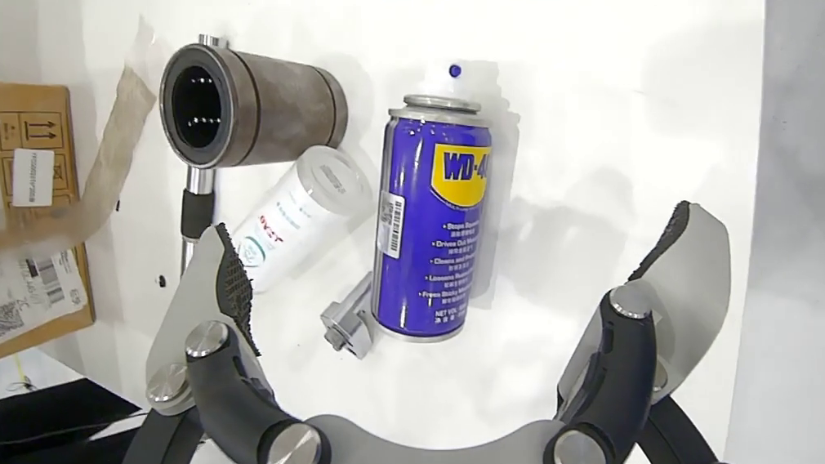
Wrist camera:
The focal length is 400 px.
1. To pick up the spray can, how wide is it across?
roughly 0.042 m
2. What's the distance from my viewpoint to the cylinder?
About 0.158 m from the camera.
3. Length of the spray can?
Roughly 0.101 m.
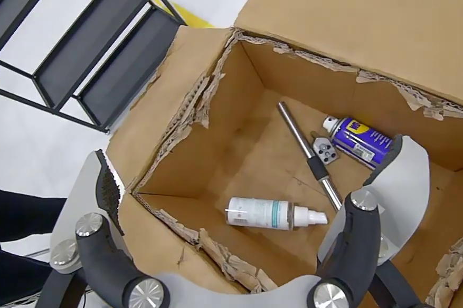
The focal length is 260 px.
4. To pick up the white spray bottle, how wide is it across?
roughly 0.039 m
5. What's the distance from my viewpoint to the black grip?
About 0.353 m from the camera.
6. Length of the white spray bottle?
Roughly 0.138 m.
